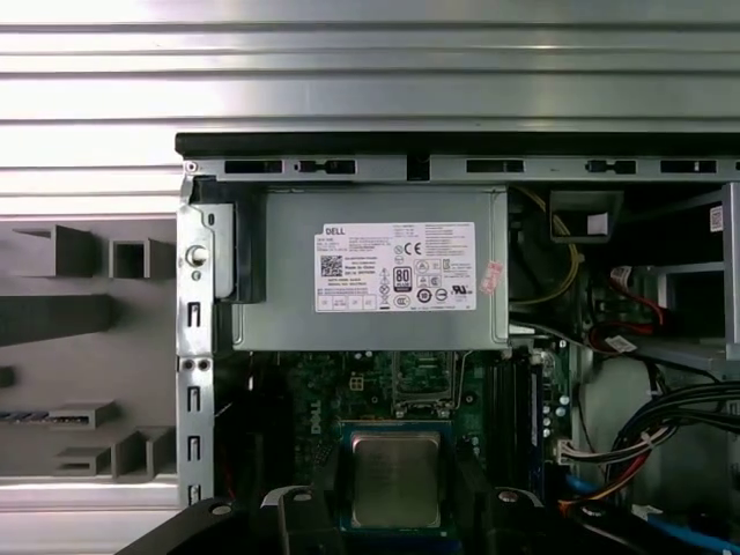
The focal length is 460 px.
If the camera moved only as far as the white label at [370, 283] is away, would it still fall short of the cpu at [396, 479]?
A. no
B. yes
A

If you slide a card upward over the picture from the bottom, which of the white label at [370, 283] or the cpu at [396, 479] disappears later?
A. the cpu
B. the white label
B

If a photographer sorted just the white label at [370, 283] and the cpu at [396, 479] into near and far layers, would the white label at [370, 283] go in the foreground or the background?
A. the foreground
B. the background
B

